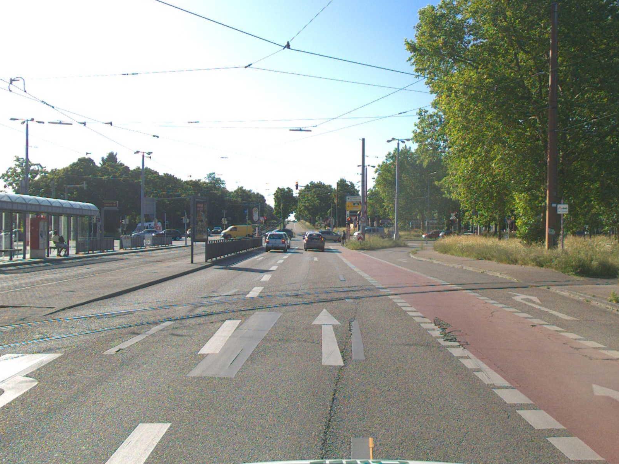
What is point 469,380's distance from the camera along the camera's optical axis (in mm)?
6465

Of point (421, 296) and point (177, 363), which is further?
point (421, 296)

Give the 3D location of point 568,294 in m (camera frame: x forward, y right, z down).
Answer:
(15.28, 6.40, 1.49)

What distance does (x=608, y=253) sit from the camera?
882 inches

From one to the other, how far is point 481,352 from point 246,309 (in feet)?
16.7

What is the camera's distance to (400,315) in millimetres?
11117

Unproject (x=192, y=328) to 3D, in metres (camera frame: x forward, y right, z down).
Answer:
(9.59, -1.78, 1.41)

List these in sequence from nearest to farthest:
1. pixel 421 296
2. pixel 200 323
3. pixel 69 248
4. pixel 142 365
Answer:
pixel 142 365 → pixel 200 323 → pixel 421 296 → pixel 69 248

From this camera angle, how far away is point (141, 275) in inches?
780

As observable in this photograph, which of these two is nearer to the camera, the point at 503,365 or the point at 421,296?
the point at 503,365

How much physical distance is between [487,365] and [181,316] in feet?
18.4

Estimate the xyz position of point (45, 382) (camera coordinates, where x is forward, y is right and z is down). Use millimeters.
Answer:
(6342, -2648, 1435)

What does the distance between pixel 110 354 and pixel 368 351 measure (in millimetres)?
3172

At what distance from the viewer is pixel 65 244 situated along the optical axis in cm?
3519

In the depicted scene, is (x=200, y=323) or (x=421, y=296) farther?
(x=421, y=296)

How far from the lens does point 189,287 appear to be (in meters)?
16.8

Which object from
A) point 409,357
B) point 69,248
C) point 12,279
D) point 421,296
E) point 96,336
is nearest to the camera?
point 409,357

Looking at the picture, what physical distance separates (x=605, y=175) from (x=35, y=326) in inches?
1079

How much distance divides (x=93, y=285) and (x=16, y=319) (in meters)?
5.96

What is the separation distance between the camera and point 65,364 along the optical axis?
721 cm

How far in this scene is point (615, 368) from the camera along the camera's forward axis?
280 inches

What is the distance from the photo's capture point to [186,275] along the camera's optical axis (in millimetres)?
21440

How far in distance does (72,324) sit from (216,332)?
2489 millimetres
